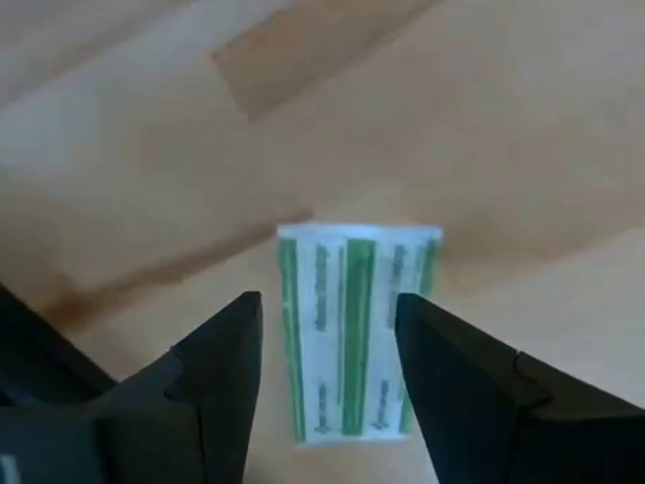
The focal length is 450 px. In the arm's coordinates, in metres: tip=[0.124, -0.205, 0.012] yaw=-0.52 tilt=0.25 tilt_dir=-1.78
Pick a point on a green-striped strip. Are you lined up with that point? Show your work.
Green-striped strip: pixel (351, 318)
Going straight down, the gripper lands at: (326, 267)
Offset right in the picture: about 0.009 m
Offset up in the picture: about -0.019 m
Picture right, in the arm's axes = (cos(yaw), sin(yaw)) = (cos(-0.52), sin(-0.52)) = (0.868, -0.497)
Picture up, in the arm's axes = (-sin(yaw), cos(yaw)) = (0.497, 0.868)
Move = offset right * picture right + offset up * picture up = 0.009 * (0.868, -0.497) + (-0.019) * (0.497, 0.868) = (-0.002, -0.021) m
Goal = tip + move = (0.124, -0.205) + (-0.002, -0.021) = (0.122, -0.226) m
Length of the move = sqrt((-0.002)^2 + (-0.021)^2) = 0.021 m
Lined up (within 0.02 m)? 0.021 >= 0.02, so no
